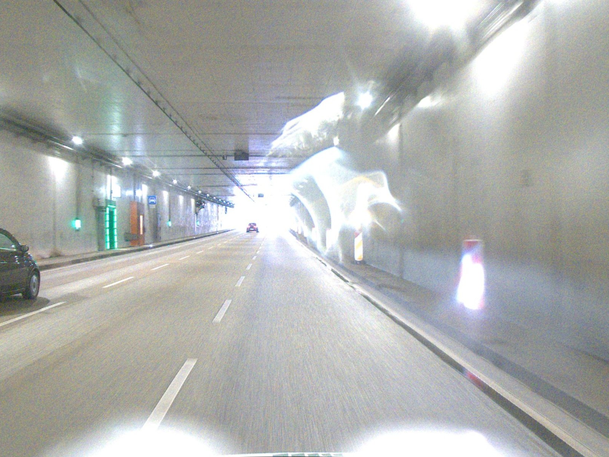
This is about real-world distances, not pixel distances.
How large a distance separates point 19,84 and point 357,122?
11.9 meters

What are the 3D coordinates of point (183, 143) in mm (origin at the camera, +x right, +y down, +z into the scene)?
(-5649, -3771, 28590)

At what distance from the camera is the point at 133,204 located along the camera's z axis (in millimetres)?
38264

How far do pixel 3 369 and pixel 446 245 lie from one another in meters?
8.83

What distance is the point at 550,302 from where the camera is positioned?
26.1ft

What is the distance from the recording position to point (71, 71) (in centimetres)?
1486

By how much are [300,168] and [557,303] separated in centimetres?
3590

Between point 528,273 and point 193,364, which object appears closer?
point 193,364

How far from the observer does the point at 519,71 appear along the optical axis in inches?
347

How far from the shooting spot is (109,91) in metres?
17.1

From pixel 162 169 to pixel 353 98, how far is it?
25820 millimetres

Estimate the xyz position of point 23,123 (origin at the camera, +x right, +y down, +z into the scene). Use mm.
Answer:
(-10118, -3586, 21828)

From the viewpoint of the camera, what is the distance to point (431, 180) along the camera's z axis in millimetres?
13908

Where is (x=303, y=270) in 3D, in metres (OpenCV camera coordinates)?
(-0.02, 1.37, 21.01)

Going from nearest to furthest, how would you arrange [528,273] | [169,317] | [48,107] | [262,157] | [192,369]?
[192,369] → [528,273] → [169,317] → [48,107] → [262,157]

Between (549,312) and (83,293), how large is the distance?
33.3 ft

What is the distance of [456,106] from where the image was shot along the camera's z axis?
11900 mm

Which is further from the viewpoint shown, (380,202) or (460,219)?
(380,202)

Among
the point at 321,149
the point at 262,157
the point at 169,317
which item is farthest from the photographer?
the point at 262,157

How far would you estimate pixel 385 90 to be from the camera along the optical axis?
1724 cm

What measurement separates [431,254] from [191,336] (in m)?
7.12

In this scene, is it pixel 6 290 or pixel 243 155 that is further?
pixel 243 155

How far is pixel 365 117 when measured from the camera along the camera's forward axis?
22.2m
